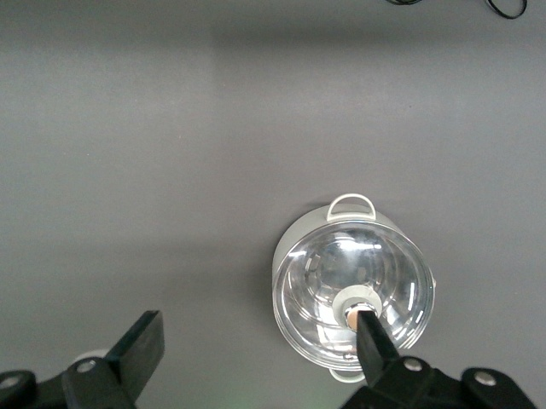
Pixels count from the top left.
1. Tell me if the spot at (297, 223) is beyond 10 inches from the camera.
Yes
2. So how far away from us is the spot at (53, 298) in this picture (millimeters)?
It's 641 millimeters away.
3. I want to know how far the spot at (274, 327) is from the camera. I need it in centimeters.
It's 64.5 centimeters away.
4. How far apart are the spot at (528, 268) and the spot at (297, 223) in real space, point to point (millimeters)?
Close to 449 millimeters.
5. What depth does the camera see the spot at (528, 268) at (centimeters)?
The camera is 61.4 centimeters from the spot at (528, 268).
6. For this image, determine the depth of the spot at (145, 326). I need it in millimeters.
About 134 millimeters from the camera.
